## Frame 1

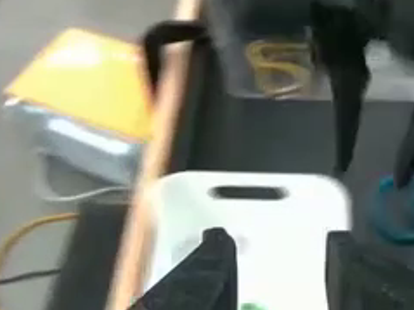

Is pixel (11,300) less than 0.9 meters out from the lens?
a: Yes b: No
b
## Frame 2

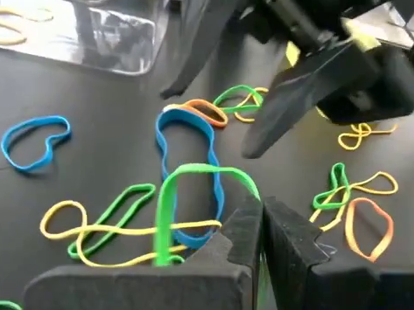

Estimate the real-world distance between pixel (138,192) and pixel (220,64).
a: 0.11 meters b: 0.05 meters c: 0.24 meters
c
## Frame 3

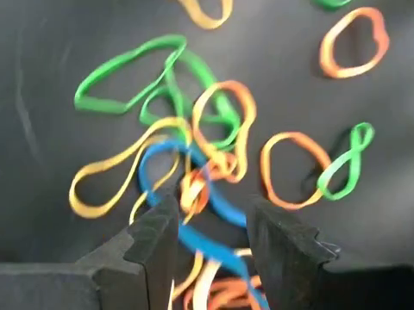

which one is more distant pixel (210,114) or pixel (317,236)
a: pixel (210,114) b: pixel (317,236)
a
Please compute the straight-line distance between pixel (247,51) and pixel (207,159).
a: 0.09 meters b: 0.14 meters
a
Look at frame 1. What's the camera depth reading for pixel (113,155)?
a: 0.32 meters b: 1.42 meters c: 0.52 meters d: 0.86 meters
b
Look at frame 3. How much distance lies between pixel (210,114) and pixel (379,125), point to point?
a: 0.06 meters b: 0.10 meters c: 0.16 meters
c
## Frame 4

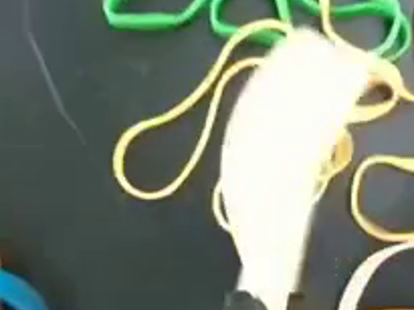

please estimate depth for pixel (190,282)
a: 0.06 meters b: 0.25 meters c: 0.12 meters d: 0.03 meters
b
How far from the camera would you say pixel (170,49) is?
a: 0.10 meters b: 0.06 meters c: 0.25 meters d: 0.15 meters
c
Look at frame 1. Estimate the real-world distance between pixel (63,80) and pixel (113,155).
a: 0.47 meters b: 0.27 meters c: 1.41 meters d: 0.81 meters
b
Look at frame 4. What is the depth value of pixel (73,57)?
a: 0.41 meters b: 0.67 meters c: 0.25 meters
c
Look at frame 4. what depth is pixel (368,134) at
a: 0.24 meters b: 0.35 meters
a
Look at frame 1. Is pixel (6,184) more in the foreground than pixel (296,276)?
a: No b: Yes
a
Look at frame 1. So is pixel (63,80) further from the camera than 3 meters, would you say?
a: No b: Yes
a
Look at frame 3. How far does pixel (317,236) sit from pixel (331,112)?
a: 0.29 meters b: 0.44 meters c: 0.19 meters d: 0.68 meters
c
